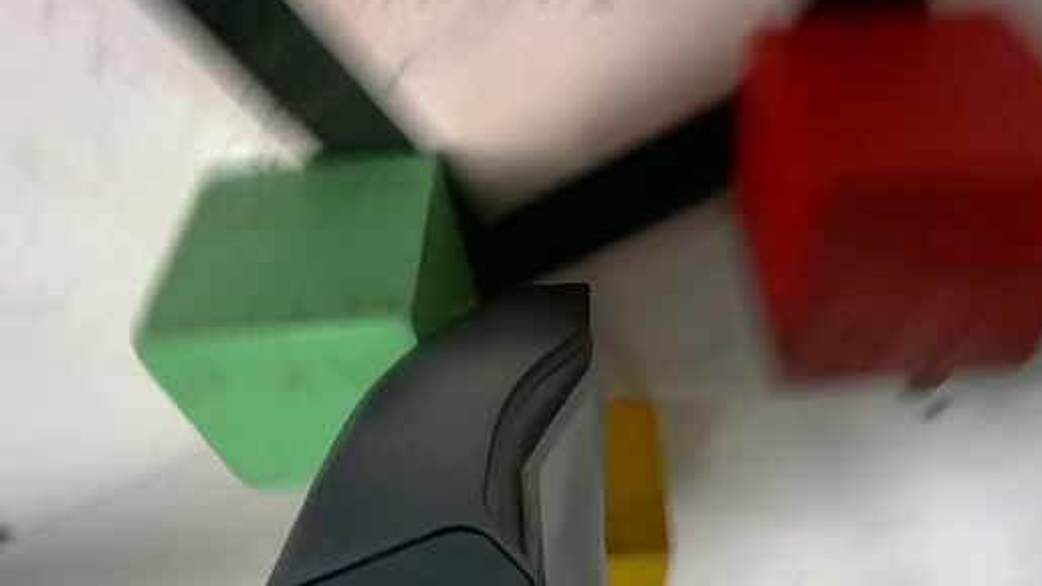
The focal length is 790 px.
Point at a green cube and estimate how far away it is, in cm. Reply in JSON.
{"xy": [309, 275], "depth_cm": 11.6}
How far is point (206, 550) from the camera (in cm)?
23.9
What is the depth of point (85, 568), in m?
0.24
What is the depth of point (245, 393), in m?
0.12
